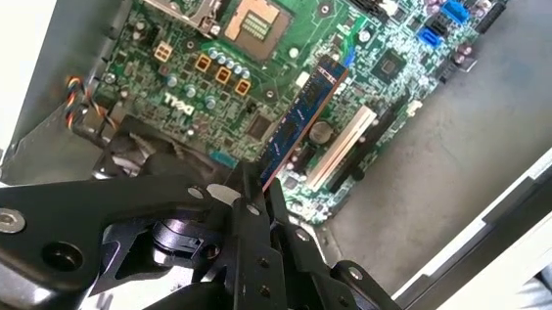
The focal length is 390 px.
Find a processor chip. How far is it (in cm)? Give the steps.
Pixel: (256, 25)
Endpoints: (234, 11), (278, 40)
Span in pixels = sqrt((278 - 234)^2 + (40 - 11)^2) = 53 px
True span: about 3.9 cm
Distance from the camera = focal length * true span / span in pixels = 390 * 3.9 / 53 = 28.7 cm
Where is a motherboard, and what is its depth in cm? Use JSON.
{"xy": [294, 69], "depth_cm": 31.5}
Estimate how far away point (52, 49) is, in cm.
18.1
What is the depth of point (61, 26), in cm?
17.7
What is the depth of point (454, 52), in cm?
31.3
